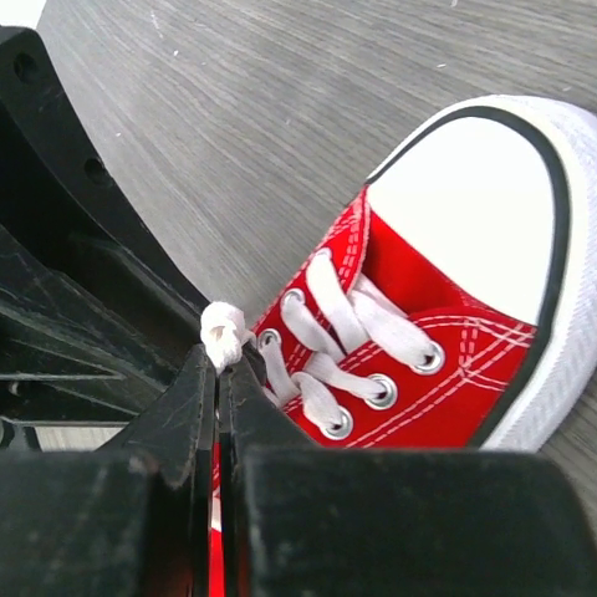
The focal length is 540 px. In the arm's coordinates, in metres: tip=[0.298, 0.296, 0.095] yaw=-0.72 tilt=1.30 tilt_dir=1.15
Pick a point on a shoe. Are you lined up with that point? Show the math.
Shoe: pixel (429, 335)
Spot straight below the gripper: (376, 388)
Offset right in the image ≈ 0.044 m
Offset up in the image ≈ 0.007 m
Image right, in the arm's axes = (cos(yaw), sin(yaw)) = (cos(-0.72), sin(-0.72)) = (0.752, -0.659)
Image up, in the arm's axes = (-sin(yaw), cos(yaw)) = (0.659, 0.752)
Move = offset right · image right + offset up · image up = 0.044 · (0.752, -0.659) + 0.007 · (0.659, 0.752) = (0.038, -0.024) m
Target = tip + move = (0.298, 0.296) + (0.038, -0.024) = (0.336, 0.272) m
Distance to move = √(0.038² + (-0.024)²) = 0.045 m
Lined up (within 0.02 m)? 0.045 ≥ 0.02, so no
